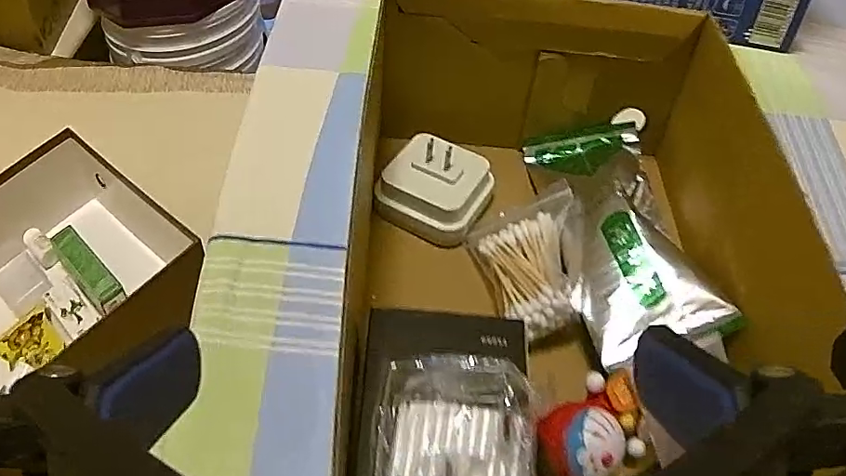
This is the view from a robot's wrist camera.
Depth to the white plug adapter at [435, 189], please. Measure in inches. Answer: 16.7 in
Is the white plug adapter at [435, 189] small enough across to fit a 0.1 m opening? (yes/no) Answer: yes
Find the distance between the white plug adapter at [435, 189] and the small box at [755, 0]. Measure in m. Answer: 0.392 m
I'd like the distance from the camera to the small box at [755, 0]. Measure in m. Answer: 0.594 m
